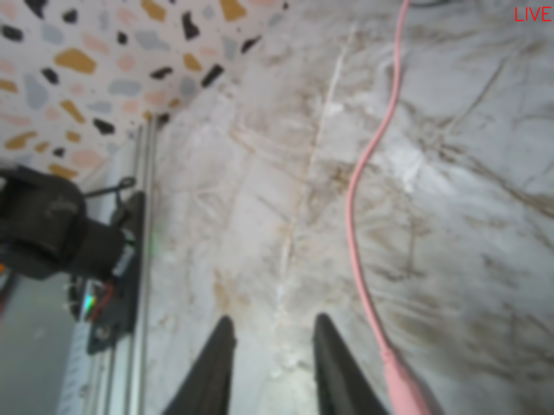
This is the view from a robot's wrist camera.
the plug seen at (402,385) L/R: right
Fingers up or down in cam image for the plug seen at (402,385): down
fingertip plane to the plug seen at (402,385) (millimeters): 17
